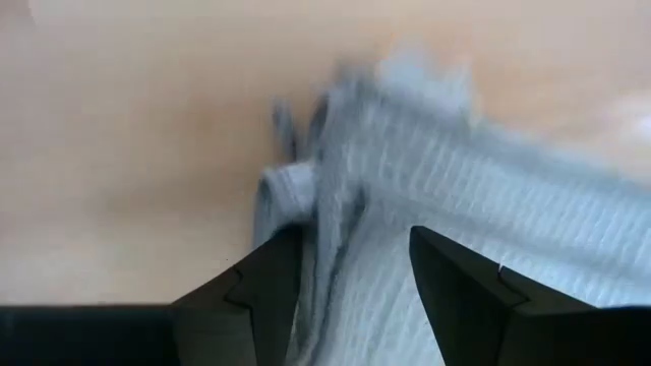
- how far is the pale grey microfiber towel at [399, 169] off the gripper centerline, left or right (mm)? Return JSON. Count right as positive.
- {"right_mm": 18}
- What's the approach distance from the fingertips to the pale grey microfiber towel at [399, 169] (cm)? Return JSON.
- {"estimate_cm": 2.8}
